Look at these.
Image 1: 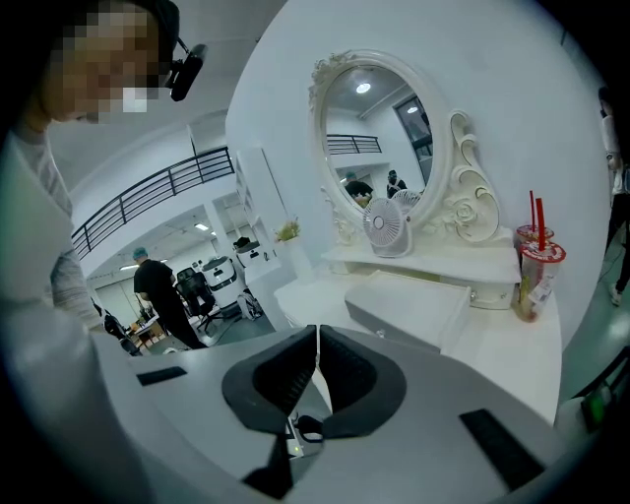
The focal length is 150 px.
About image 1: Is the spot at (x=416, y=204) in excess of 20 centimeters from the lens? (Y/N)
Y.

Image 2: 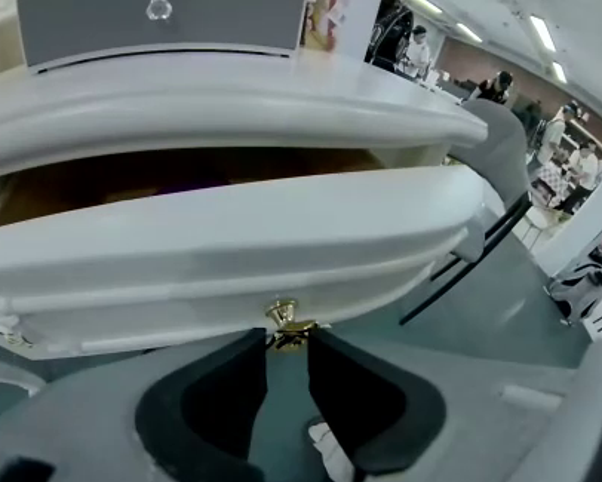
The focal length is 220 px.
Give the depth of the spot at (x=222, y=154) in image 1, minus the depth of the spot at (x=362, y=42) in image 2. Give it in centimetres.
243 centimeters.

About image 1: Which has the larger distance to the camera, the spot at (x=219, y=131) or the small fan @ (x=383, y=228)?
The spot at (x=219, y=131).

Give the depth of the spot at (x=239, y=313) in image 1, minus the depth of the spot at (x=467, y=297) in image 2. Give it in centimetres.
126 centimeters.

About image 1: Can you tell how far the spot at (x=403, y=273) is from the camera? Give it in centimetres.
39 centimeters.

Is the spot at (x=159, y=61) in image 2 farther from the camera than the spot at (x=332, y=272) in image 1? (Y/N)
N.

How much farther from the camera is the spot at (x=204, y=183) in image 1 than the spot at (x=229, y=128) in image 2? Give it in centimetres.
259 centimeters.

